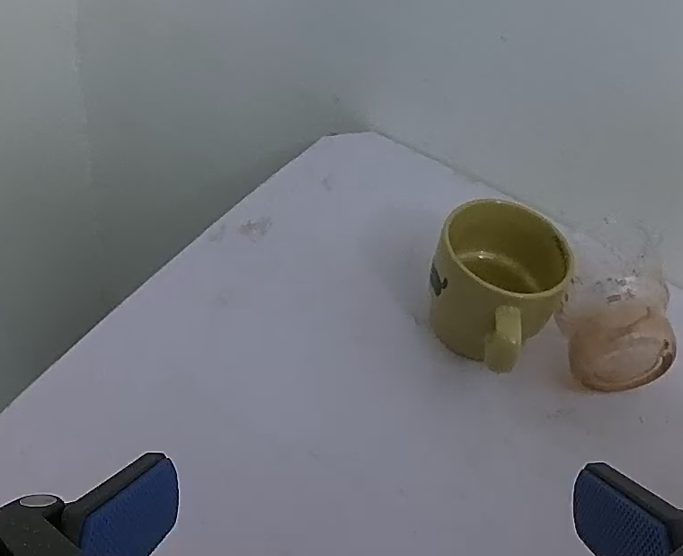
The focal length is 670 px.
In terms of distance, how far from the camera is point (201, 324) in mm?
449

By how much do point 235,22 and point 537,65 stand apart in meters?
0.297

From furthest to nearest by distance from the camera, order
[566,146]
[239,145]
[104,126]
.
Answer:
[104,126] > [239,145] > [566,146]

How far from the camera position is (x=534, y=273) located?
45.0 cm

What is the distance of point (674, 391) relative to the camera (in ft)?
1.463

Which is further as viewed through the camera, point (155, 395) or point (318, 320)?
point (318, 320)

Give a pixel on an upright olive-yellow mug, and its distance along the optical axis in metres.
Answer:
(497,291), 0.387 metres

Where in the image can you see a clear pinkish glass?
(618, 341)

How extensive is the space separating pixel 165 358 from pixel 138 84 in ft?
1.466

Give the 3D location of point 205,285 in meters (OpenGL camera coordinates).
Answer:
(-0.097, -0.005, -0.472)

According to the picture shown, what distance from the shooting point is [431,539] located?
1.184 feet

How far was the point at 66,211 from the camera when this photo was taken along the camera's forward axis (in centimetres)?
84.8

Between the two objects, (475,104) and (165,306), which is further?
(475,104)

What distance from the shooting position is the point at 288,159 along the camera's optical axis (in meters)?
0.694

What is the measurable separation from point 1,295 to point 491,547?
2.316ft

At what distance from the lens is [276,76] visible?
63.2 cm

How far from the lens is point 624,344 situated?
16.07 inches

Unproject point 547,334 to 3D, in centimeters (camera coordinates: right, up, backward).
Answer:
(14.9, -4.1, -47.0)

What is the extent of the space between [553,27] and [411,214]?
0.619 feet
